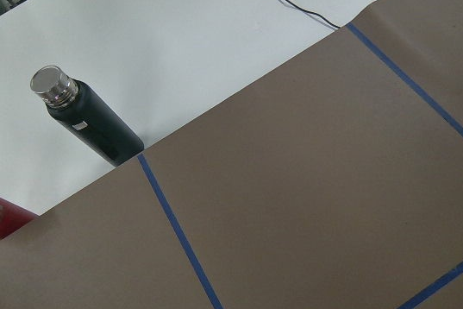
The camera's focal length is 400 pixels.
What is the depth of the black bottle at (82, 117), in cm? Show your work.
Real size ~ 6.8 cm
Endpoints: (69, 131), (101, 99)
Size in pixels = sqrt((101 - 69)**2 + (131 - 99)**2) = 45 px
Depth = focal length * real size / size in pixels = 400 * 6.8 / 45 = 60.4 cm
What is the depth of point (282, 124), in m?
0.610
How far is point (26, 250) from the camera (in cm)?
59.7
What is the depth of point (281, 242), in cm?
53.4
